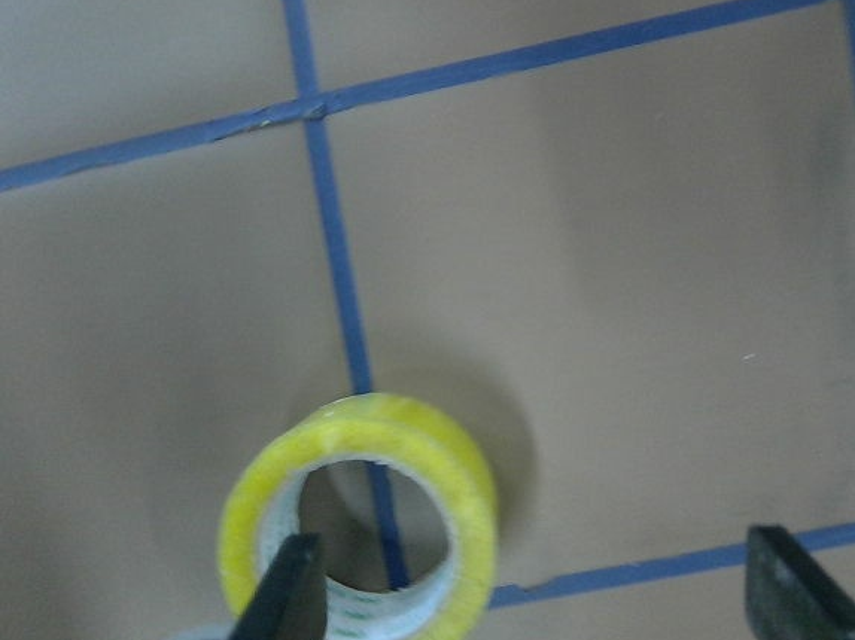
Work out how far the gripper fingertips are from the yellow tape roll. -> Roughly 4.7 inches
